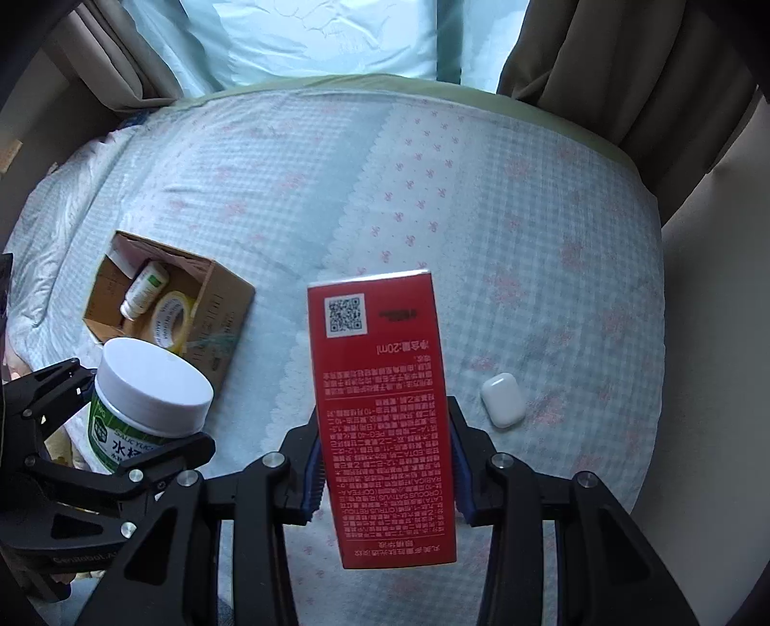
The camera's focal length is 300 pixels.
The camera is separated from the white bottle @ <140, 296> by 36.3cm.
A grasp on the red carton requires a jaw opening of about 4.0cm.
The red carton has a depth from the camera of 9.2cm.
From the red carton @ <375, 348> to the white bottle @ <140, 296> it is 48.9cm.
